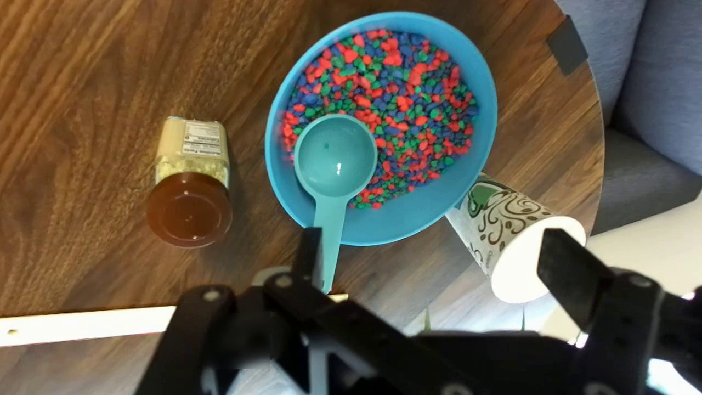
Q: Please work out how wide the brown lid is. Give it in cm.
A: Around 4.5 cm
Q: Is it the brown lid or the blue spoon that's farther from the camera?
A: The blue spoon
